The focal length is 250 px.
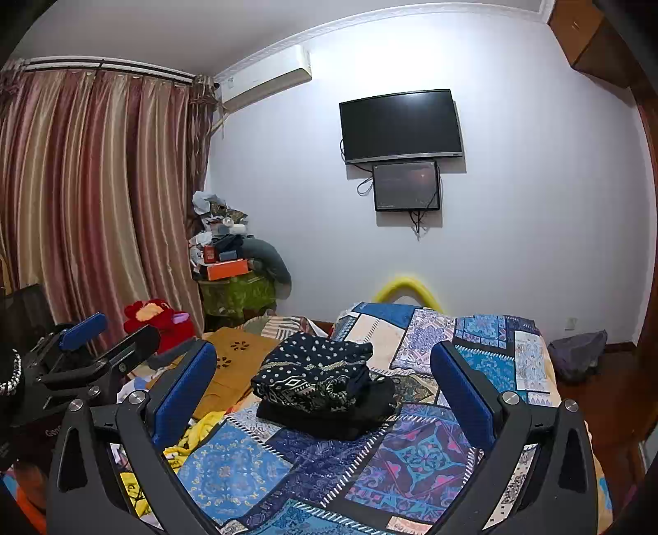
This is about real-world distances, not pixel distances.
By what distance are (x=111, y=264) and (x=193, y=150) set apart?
1159mm

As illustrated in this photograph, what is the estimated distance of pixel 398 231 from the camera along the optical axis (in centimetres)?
148.5

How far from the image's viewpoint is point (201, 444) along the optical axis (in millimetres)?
397

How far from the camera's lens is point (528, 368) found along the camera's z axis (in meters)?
0.516

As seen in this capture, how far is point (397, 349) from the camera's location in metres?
0.720

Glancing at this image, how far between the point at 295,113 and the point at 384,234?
1.089m

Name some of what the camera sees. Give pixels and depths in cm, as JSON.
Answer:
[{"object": "bedspread", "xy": [415, 457], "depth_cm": 32.7}]

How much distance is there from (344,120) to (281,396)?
5.050 ft

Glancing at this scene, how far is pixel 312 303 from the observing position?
188.5cm

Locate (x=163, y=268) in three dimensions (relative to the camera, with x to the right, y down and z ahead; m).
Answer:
(-1.127, -0.035, 1.564)

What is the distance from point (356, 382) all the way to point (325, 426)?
109 millimetres

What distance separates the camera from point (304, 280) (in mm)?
1868

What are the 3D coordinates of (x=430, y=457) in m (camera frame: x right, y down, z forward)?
(0.187, 0.315, 0.318)

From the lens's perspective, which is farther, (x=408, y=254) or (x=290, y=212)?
(x=290, y=212)

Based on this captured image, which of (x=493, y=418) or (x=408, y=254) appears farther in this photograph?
(x=408, y=254)

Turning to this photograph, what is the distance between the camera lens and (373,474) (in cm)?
30.5

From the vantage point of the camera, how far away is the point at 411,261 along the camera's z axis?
149.2cm

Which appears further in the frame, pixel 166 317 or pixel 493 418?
pixel 166 317
